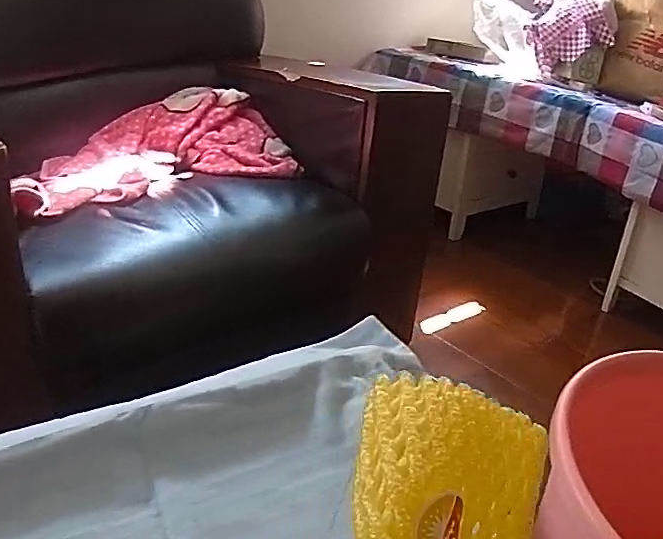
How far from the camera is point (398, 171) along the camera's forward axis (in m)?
1.02

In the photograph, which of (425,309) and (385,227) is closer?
(385,227)

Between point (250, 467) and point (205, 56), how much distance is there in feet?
3.86

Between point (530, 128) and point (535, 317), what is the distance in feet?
1.63

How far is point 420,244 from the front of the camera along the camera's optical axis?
3.721ft

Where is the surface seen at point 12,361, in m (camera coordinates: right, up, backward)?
(-0.413, -0.094, -0.715)

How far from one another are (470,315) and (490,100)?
611mm

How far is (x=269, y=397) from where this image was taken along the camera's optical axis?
0.32m

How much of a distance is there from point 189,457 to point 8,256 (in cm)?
50.9

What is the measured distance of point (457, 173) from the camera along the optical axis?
1778 millimetres

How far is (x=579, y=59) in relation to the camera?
1595mm

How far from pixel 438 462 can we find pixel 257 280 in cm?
78.3

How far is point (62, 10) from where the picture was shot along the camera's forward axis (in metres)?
1.07

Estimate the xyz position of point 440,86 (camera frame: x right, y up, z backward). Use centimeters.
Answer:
(29.6, 53.9, -170.9)

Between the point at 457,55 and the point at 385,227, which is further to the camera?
the point at 457,55

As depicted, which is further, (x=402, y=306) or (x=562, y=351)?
(x=562, y=351)

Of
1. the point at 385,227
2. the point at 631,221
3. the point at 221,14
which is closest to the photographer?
the point at 385,227

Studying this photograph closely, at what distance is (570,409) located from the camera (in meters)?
0.28

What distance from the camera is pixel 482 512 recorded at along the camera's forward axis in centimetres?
13.1

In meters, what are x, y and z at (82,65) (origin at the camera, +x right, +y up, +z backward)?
(-0.493, 0.434, -1.124)

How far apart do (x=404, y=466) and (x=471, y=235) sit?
1811 millimetres

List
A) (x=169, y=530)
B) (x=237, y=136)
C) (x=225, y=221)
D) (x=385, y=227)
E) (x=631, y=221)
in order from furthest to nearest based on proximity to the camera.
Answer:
1. (x=631, y=221)
2. (x=237, y=136)
3. (x=385, y=227)
4. (x=225, y=221)
5. (x=169, y=530)

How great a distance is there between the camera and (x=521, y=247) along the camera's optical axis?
183.2 centimetres
